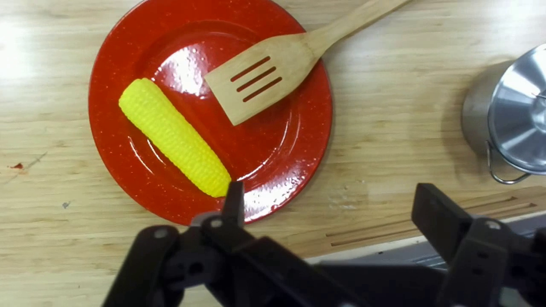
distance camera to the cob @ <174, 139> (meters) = 0.311
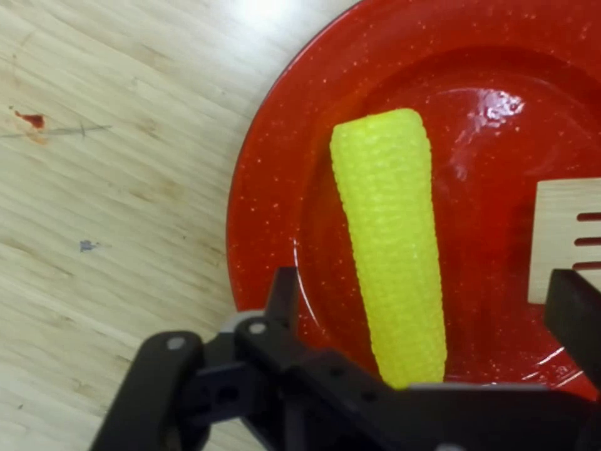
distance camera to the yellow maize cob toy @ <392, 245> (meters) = 0.201
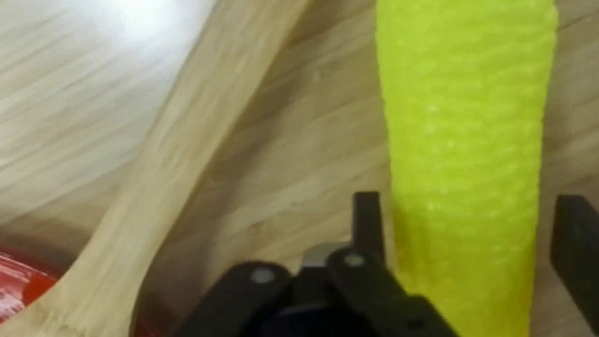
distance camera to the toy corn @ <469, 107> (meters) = 0.141
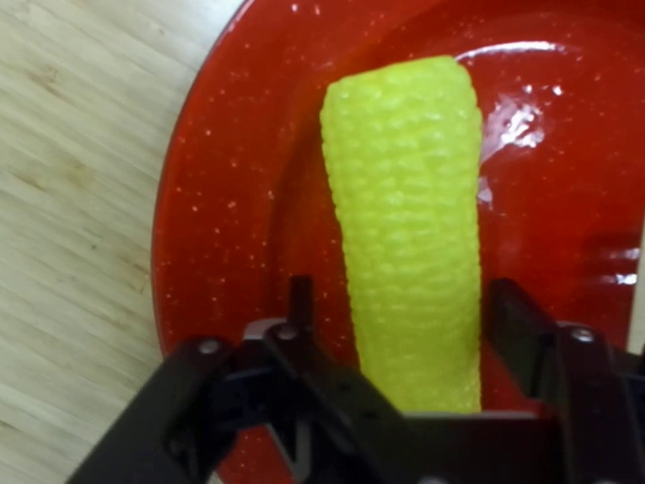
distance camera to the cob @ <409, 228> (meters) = 0.132
